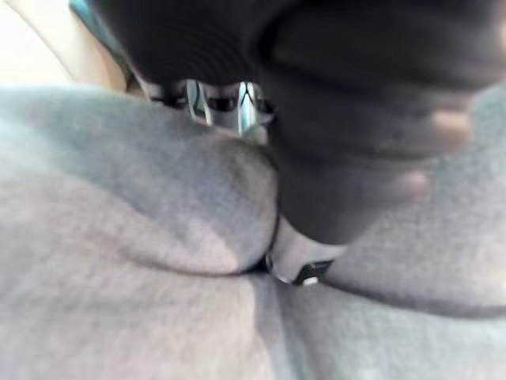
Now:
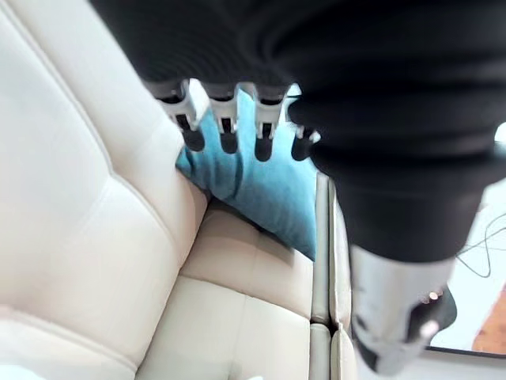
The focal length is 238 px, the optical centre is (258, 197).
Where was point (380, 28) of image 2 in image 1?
on the gripper
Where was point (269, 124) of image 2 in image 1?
moved
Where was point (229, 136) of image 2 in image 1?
moved
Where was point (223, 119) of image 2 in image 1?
moved
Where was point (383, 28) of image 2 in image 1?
on the gripper
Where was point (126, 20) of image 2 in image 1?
on the gripper
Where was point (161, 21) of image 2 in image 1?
on the gripper
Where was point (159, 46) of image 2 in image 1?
on the gripper
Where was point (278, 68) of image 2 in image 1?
on the gripper
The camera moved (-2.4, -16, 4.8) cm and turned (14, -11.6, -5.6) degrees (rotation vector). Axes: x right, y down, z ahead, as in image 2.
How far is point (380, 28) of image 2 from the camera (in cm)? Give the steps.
Match in image 1: it moves with the camera, so can't triangulate
Depth by eye ≈ 4.9 cm
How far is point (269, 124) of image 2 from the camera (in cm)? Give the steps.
Match in image 1: it moved, so can't triangulate
Depth by eye ≈ 17.7 cm
